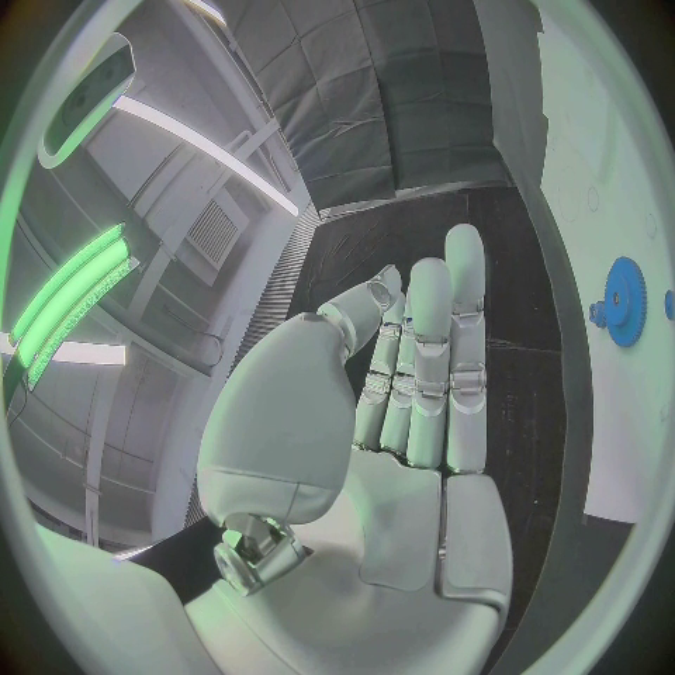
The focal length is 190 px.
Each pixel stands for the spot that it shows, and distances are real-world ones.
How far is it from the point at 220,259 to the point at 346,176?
1424 millimetres

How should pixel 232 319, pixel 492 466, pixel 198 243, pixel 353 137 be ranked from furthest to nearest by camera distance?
pixel 232 319, pixel 198 243, pixel 353 137, pixel 492 466

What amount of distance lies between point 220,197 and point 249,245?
1.839ft

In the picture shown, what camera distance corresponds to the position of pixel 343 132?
2.837 ft

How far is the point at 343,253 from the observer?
3.836 ft

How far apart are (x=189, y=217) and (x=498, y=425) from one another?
2281mm

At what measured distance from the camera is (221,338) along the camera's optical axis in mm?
1744

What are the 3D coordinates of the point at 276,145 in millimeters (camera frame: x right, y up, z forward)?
(-789, 1882, 1805)

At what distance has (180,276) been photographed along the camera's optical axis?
1412 mm

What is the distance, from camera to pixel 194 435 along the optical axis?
1.322 meters

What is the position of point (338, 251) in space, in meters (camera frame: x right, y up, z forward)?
(-0.020, 0.460, 1.203)

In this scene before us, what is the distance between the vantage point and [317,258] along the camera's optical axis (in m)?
1.290

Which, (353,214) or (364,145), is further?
(353,214)

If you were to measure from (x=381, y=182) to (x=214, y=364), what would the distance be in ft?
6.285

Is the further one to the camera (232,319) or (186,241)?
(232,319)

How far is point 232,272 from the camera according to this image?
72.32 inches

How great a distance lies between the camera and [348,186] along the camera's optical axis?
3.719 feet

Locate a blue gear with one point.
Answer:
(625, 294)
